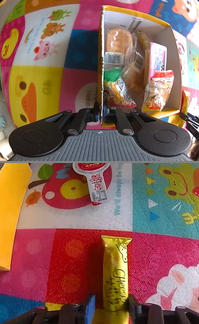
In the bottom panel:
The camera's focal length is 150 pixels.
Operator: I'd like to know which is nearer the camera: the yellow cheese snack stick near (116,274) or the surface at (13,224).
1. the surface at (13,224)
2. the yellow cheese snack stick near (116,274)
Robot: 2
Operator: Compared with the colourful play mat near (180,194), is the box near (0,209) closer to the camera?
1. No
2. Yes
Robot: 2
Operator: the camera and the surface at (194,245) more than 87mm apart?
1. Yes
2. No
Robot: 1
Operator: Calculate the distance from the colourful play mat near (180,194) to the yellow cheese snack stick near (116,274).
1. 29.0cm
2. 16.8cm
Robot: 2
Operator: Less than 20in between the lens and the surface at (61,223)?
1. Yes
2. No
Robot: 1
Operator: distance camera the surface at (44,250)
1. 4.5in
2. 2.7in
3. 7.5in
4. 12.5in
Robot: 3
